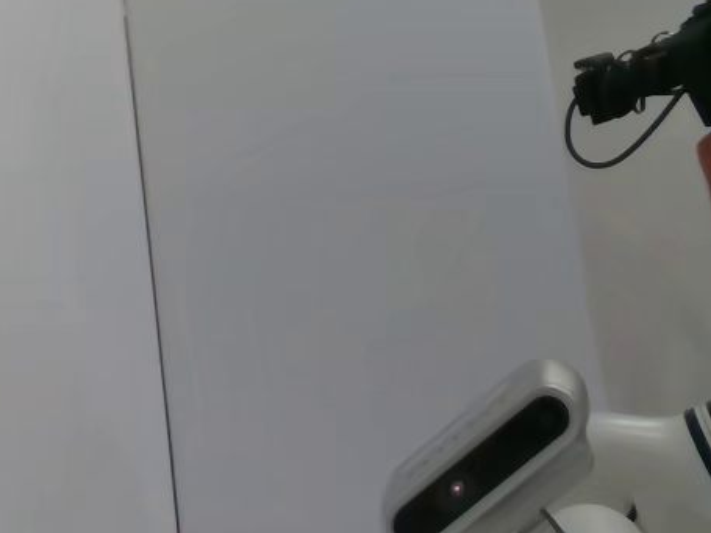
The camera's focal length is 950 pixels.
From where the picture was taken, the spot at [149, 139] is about 33.0 inches away.
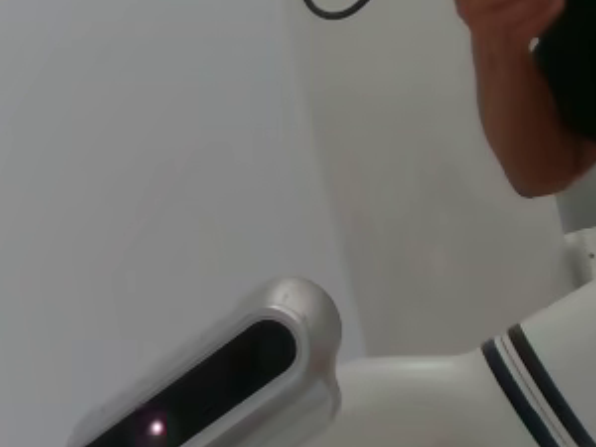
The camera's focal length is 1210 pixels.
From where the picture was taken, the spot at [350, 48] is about 66.8 inches away.
